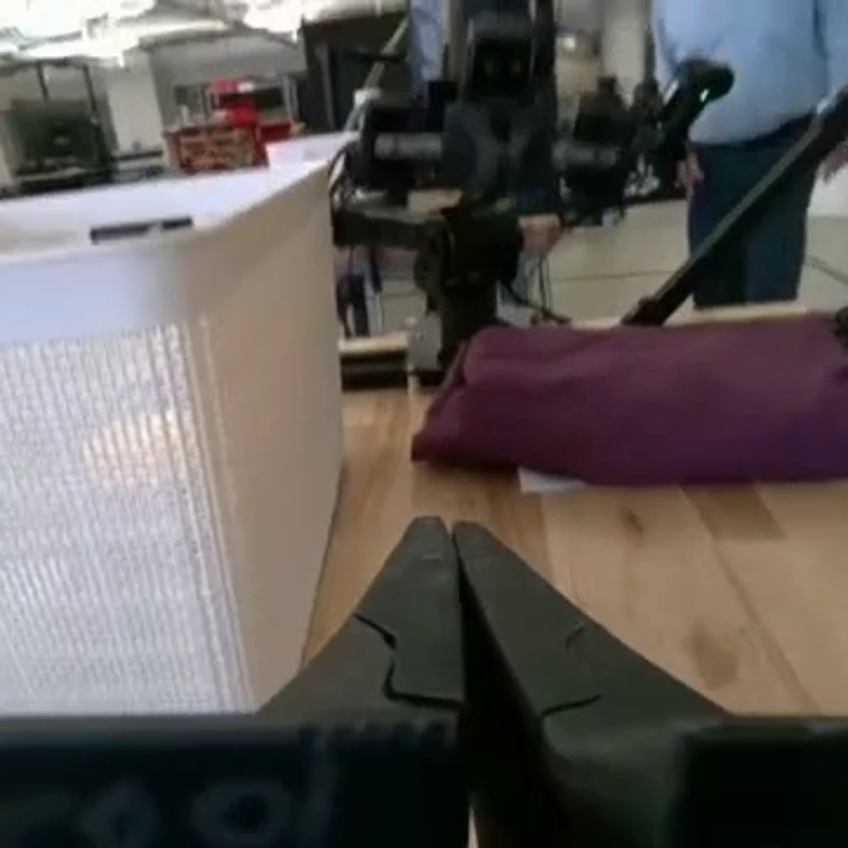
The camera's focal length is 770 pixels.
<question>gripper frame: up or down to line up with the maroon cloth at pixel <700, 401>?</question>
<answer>down</answer>
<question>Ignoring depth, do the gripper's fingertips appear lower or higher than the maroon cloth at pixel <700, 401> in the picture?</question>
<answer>lower</answer>
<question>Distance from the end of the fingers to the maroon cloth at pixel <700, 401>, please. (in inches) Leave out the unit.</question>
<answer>17.5</answer>
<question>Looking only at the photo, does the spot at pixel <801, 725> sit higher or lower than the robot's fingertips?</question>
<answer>lower</answer>
